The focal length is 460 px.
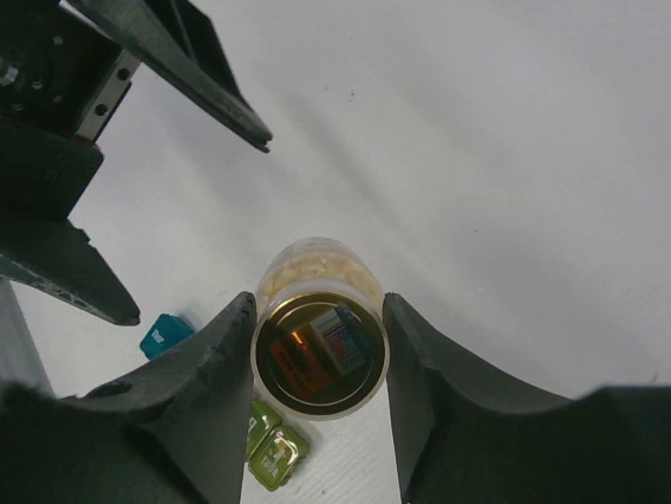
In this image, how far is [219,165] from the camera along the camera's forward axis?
1.470 ft

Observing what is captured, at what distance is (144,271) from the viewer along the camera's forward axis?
1.463 feet

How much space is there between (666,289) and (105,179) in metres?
0.516

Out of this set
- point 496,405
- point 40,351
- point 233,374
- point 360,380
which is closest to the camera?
point 496,405

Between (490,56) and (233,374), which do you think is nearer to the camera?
(233,374)

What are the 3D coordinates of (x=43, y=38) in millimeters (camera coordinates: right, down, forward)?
(-115, -84, 176)

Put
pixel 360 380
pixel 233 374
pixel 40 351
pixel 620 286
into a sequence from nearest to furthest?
pixel 233 374 < pixel 360 380 < pixel 620 286 < pixel 40 351

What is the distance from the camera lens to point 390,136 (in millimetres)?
397

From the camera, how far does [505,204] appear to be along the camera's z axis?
1.159 feet

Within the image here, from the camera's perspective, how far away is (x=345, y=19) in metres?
0.442

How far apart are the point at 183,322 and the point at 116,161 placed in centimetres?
20.9

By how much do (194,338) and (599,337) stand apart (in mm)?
302

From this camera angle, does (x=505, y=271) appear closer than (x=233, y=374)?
No

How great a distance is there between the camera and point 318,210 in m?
0.402

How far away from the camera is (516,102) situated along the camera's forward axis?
1.212 feet

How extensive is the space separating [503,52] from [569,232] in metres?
0.162

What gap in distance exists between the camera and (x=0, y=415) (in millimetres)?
35

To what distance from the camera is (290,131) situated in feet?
1.413

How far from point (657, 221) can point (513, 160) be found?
106 millimetres

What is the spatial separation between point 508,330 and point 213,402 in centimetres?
28.8

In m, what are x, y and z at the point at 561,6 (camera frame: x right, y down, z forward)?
(0.186, -0.202, 0.377)

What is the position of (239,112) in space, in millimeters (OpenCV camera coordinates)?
(-35, -51, 167)

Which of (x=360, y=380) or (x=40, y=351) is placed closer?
(x=360, y=380)
